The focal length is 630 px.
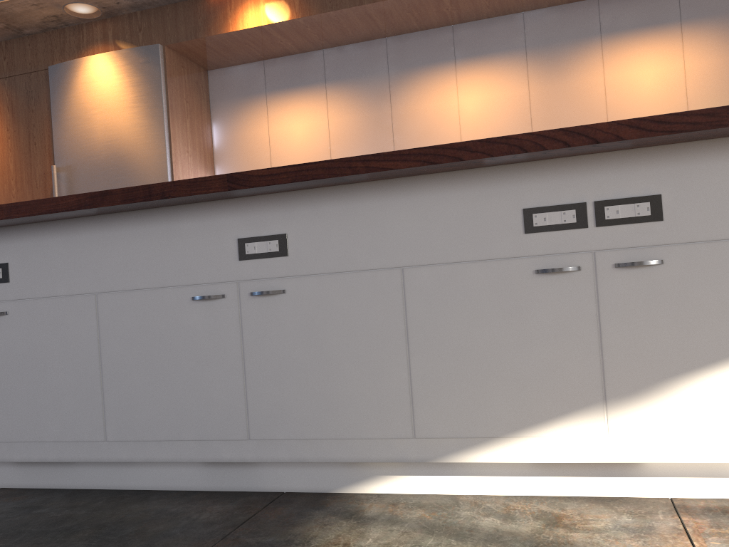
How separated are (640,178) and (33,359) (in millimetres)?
1982

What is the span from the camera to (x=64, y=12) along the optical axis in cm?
440

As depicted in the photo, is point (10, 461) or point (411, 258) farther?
point (10, 461)

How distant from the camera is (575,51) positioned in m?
4.19

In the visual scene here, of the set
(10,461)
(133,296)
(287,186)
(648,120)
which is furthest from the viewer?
(10,461)

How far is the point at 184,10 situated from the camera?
14.3ft

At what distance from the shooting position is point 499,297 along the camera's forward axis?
1.71 m

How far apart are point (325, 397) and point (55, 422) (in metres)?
0.97

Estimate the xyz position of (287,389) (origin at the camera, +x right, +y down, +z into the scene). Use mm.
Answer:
(-310, 303, 1877)

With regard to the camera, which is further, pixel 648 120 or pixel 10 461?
pixel 10 461

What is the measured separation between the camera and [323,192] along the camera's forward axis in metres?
1.84

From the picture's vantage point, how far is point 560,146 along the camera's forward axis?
155 centimetres

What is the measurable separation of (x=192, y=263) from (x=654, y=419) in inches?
55.0

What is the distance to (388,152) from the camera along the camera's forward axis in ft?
5.46

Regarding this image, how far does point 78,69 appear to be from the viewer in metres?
4.52

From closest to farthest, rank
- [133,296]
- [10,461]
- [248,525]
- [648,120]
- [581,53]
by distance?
1. [648,120]
2. [248,525]
3. [133,296]
4. [10,461]
5. [581,53]

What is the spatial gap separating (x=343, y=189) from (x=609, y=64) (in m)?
3.04

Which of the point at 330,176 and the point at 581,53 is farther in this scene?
the point at 581,53

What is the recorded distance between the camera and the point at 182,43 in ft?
14.4

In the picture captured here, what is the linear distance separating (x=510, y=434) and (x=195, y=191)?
3.67 feet

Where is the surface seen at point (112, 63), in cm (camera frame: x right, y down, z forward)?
(-196, -157, 444)

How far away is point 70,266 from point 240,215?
643 mm

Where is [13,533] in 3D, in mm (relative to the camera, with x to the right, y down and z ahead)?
(-1048, 682, 1749)
